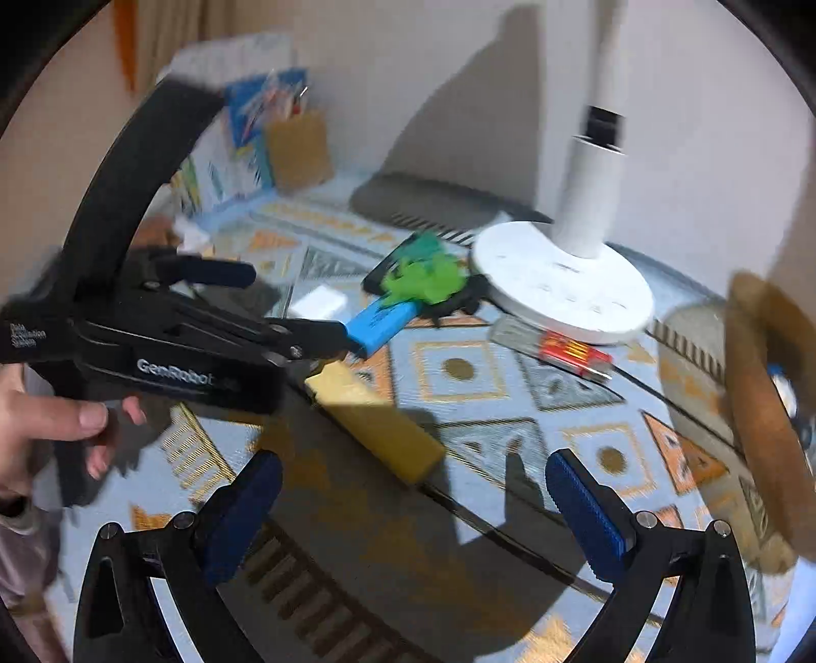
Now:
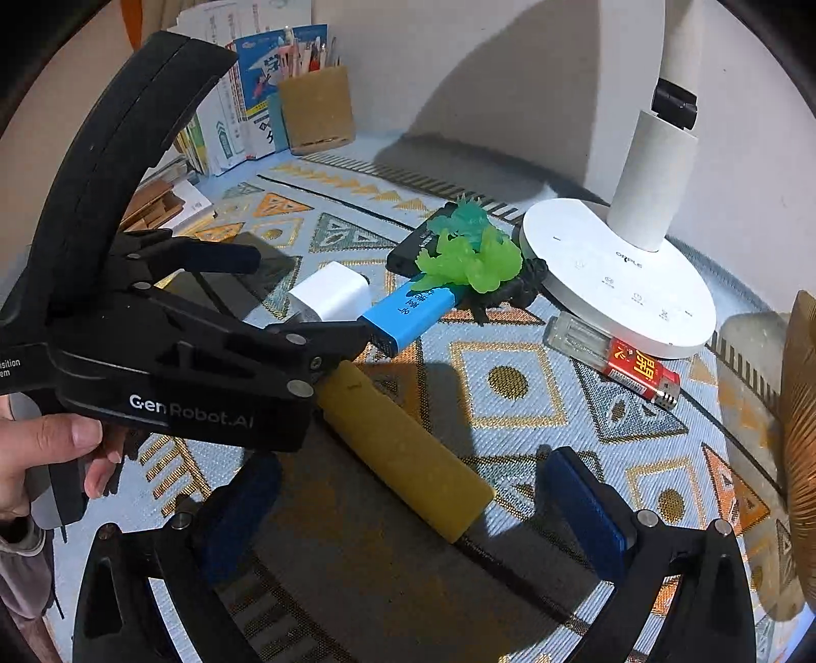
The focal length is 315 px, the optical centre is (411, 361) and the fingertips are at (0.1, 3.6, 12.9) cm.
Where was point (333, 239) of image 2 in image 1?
[319, 269]
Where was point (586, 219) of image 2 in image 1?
[532, 237]
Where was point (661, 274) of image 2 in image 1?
[601, 276]
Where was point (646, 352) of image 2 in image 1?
[579, 339]
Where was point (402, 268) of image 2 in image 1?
[374, 289]
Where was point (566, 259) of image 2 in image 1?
[508, 273]
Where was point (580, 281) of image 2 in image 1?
[519, 289]
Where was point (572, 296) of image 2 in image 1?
[513, 301]
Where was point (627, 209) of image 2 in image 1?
[565, 224]
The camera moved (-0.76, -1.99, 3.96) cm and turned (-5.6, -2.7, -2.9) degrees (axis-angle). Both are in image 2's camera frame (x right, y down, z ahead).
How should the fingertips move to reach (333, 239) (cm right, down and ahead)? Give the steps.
Same point in image 1: (319, 269)
Lens distortion: small
With the camera's turn undone = (319, 269) rotated by (5.6, 2.7, 2.9) degrees = (338, 232)
Shift in y = 232 - 239 = -7 px, too small to triangulate
Estimated depth ≈ 19.9 cm
Right of the camera ≈ -5.3 cm
Down from the camera ≈ -8.3 cm
Offset = (right, down, depth) - fingertips = (-5.3, -8.3, 19.9) - (0.1, 3.6, 12.9) = (-5.4, -11.9, 7.0) cm
Between the fingers? no
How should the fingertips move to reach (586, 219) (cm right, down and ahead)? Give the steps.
Same point in image 1: (532, 237)
Lens distortion: too large to triangulate
Estimated depth ≈ 19.0 cm
Right of the camera ≈ 13.0 cm
Down from the camera ≈ -10.5 cm
Offset = (right, down, depth) - fingertips = (13.0, -10.5, 19.0) - (0.1, 3.6, 12.9) = (12.9, -14.1, 6.1) cm
Between the fingers? no
